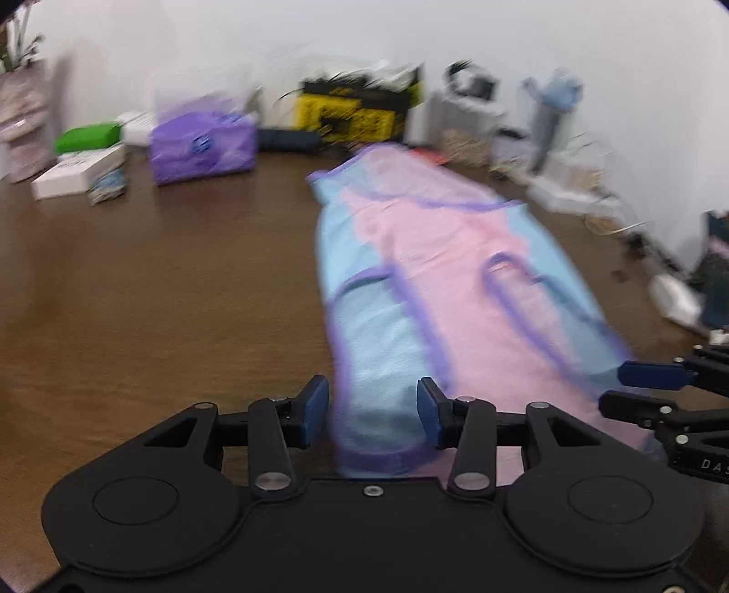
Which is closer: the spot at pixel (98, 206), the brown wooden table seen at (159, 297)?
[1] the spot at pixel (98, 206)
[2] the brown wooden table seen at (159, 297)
[2] the brown wooden table seen at (159, 297)

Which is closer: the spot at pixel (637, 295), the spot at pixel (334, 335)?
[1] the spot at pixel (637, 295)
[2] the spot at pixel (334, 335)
[2] the spot at pixel (334, 335)

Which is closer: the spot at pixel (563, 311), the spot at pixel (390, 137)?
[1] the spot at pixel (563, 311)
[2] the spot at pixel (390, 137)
[1] the spot at pixel (563, 311)

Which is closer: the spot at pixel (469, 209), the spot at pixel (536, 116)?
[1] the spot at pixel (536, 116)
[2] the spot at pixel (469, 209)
[2] the spot at pixel (469, 209)

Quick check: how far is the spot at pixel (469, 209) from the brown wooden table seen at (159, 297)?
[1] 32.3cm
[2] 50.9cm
[1] 32.3cm

